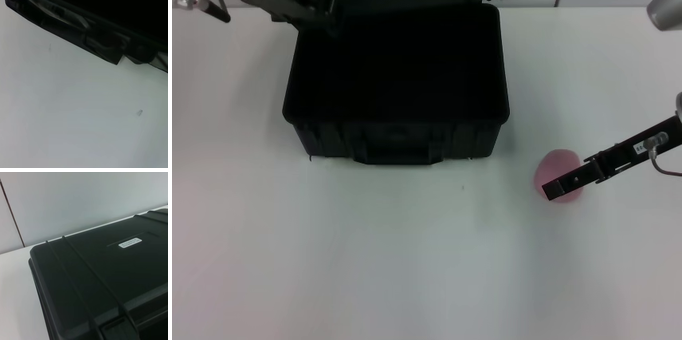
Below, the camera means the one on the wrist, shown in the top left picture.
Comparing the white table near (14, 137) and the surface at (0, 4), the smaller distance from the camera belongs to the white table near (14, 137).
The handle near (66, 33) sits 0.354m from the camera.
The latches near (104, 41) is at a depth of 0.266m.
